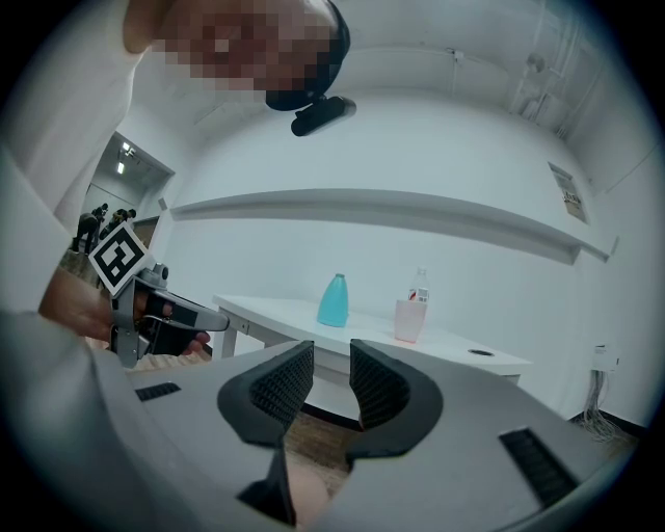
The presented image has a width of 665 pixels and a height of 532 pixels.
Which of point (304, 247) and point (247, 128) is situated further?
point (247, 128)

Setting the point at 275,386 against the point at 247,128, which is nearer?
the point at 275,386

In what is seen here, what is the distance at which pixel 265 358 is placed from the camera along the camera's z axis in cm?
7.5

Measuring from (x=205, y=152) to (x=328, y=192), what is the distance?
2.887m

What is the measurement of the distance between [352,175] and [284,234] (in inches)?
26.68

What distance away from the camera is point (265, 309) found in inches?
16.56

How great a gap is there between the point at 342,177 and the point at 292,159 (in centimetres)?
53.6

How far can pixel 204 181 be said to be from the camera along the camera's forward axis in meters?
1.647

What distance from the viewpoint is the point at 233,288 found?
1245 mm

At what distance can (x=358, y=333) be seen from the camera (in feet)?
1.212

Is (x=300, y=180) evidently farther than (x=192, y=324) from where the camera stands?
Yes

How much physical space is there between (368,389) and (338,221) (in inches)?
42.36

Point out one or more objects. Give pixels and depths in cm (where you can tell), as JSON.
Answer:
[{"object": "long wall shelf", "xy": [417, 213], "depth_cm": 93.5}, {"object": "white table", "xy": [473, 355]}, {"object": "teal bottle-shaped container", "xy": [334, 300], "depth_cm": 40.2}, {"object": "red label", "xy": [418, 295], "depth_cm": 47.1}, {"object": "pink cup", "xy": [407, 320], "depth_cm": 33.8}]

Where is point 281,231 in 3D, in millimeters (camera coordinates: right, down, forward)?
(-403, -258, 1223)

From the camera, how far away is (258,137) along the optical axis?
1463 mm

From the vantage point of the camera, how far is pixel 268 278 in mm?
1153

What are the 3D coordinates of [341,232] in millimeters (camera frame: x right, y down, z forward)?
(73, -212, 1061)

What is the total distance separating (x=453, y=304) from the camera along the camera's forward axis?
2.475 feet
